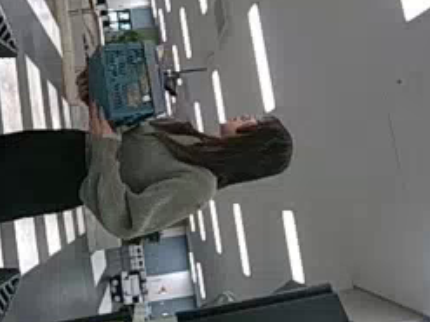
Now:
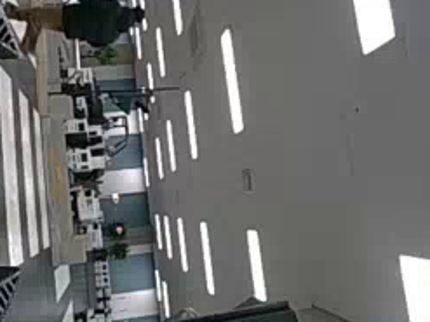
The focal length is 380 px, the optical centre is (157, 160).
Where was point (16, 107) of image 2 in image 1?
[45, 97]
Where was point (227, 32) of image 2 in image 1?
[254, 8]
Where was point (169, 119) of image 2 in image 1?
[197, 100]
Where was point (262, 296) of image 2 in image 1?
[299, 276]
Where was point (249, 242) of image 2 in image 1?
[285, 223]
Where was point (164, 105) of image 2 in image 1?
[191, 86]
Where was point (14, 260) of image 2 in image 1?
[52, 246]
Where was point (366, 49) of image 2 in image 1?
[409, 15]
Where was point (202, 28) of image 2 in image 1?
[228, 6]
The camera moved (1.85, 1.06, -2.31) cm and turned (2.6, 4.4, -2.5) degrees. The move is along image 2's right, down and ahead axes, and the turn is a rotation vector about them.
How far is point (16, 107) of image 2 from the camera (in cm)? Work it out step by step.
Match in image 1: (45, 97)
Lens distortion: small
With the camera's turn undone = (45, 97) rotated by (-2.6, -4.4, 2.5) degrees = (16, 108)
Disparity in y = 108 − 107 = 1 px, too small to triangulate
Depth ≈ 479.3 cm
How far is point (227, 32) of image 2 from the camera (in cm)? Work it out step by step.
Match in image 1: (254, 8)
Lens distortion: small
With the camera's turn undone = (254, 8) rotated by (-2.6, -4.4, 2.5) degrees = (228, 34)
Disparity in y = 34 − 32 = 2 px, too small to triangulate
Depth ≈ 467.2 cm
